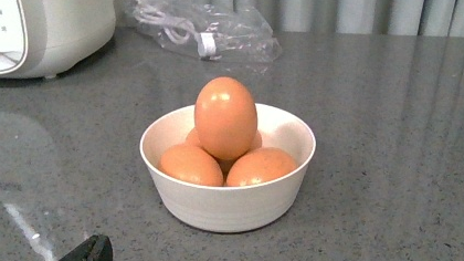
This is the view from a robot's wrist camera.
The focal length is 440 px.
| width across the egg at (225, 107) | 4.1 centimetres. |
